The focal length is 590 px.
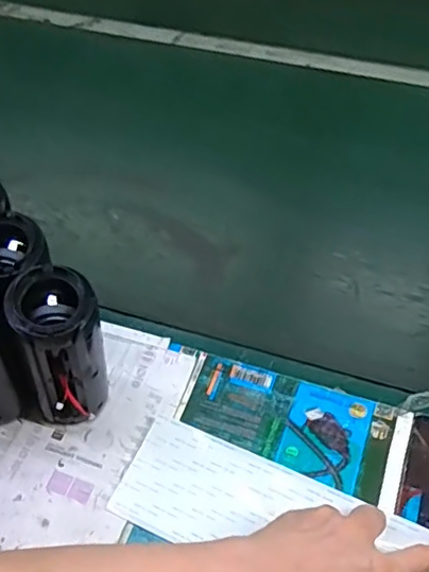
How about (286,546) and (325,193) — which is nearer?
(286,546)

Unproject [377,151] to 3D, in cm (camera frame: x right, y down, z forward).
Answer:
(22.3, -17.7, 92.8)

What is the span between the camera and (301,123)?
90.0 cm

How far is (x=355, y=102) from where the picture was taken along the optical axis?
903 mm

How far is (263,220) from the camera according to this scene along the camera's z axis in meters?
0.932

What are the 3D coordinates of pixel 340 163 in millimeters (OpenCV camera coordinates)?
(173, -162, 929)

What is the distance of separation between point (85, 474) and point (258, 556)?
181 millimetres

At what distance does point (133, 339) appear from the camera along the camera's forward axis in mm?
556

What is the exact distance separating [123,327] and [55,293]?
0.460 ft

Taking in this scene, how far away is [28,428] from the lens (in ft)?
1.602

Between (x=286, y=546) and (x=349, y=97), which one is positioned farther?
(x=349, y=97)

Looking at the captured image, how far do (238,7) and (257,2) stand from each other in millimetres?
46

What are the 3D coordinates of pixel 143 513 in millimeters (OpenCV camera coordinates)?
(-54, 178, 438)

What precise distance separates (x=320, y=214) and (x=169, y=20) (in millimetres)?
948

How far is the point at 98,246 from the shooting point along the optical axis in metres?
0.646

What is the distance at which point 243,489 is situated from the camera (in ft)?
1.497

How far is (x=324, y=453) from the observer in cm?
49.1

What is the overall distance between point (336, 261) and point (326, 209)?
0.262 ft

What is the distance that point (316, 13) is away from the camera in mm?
1613

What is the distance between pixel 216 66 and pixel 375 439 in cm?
57.5
